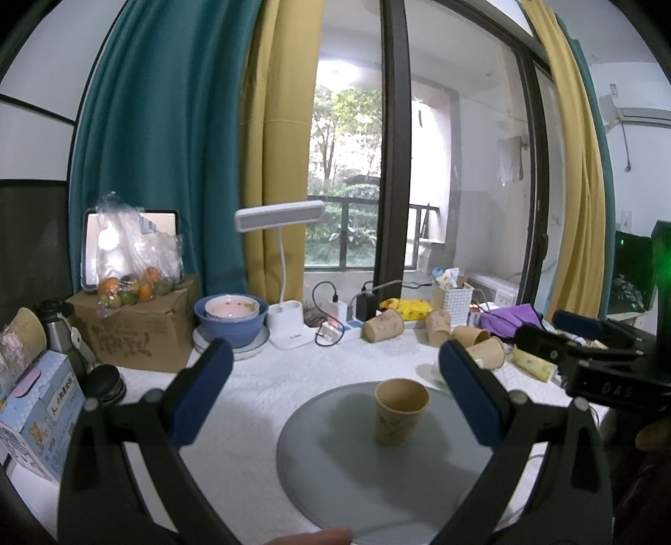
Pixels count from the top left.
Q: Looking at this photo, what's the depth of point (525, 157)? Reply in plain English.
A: Point (525, 157) sits 88.8 cm from the camera.
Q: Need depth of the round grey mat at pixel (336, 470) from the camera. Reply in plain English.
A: In this image, the depth of the round grey mat at pixel (336, 470) is roughly 24.8 cm.
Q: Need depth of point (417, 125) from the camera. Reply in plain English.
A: From the viewpoint of this photo, point (417, 125) is 68.8 cm away.
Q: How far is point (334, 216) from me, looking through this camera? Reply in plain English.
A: The distance between the lens and point (334, 216) is 73.1 cm.
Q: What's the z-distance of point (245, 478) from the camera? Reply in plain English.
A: The estimated depth of point (245, 478) from the camera is 21.8 cm.
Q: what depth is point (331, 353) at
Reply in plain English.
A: The estimated depth of point (331, 353) from the camera is 54.0 cm.
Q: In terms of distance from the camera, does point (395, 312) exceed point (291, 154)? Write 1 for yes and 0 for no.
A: 1
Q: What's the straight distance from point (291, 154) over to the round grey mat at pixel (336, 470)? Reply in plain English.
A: Straight-line distance, point (291, 154) to the round grey mat at pixel (336, 470): 55.8 cm.
